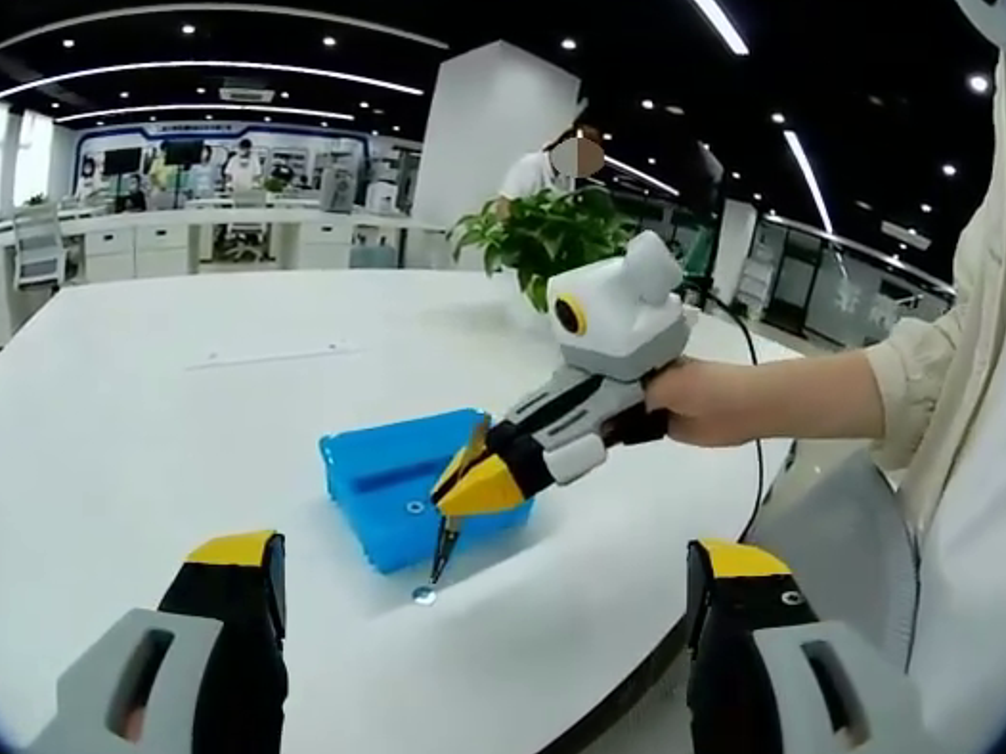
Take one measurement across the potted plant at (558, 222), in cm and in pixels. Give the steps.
True size ≈ 30.1 cm
Edge pixels: (490, 274), (602, 190)
Size in the image = √((602 − 490)² + (274 − 190)²) = 140 px
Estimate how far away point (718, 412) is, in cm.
21.5
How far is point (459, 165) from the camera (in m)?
3.064
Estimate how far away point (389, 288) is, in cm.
101.6
